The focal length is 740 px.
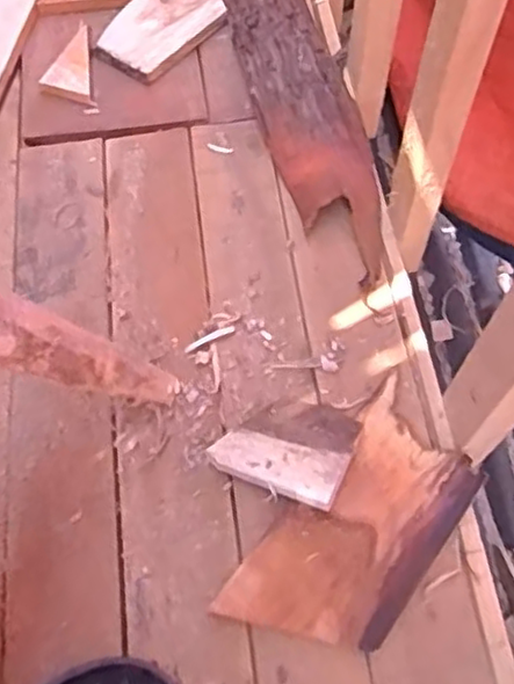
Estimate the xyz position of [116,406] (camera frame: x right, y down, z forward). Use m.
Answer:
(-0.121, 0.053, 0.673)

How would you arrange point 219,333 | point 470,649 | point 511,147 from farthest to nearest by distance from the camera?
point 511,147
point 219,333
point 470,649

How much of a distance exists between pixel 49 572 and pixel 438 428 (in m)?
0.331

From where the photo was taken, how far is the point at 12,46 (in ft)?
2.634

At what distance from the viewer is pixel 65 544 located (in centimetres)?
63.0

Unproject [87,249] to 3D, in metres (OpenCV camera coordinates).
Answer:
(-0.163, -0.091, 0.726)

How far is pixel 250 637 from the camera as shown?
59.7 cm

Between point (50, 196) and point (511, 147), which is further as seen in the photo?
point (511, 147)

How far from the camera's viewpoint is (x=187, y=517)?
634mm

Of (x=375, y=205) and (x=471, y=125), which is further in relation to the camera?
(x=471, y=125)

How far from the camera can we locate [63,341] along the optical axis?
546 millimetres

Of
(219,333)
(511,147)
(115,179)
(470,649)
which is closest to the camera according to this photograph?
(470,649)

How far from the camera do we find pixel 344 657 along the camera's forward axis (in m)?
0.584

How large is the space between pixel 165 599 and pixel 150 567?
27mm

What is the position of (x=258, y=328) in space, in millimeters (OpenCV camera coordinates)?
(2, -14, 688)

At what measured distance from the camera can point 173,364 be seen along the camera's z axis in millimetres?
681

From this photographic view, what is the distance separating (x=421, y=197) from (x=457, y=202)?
2.076ft

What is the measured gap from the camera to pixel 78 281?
71.5cm

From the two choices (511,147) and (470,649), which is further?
(511,147)

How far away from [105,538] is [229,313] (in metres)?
0.212

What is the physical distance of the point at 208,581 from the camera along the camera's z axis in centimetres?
62.0

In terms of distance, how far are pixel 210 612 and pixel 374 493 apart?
0.502 feet

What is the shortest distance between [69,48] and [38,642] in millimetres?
570
